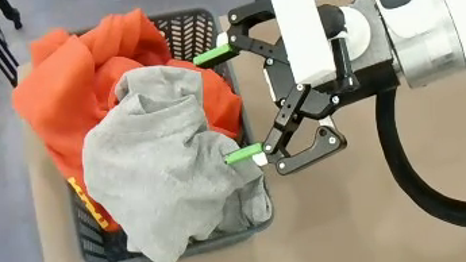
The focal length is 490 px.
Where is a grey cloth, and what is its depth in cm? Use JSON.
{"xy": [156, 172], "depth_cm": 44.2}
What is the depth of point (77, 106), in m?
0.516
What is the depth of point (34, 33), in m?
1.677
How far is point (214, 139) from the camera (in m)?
0.487
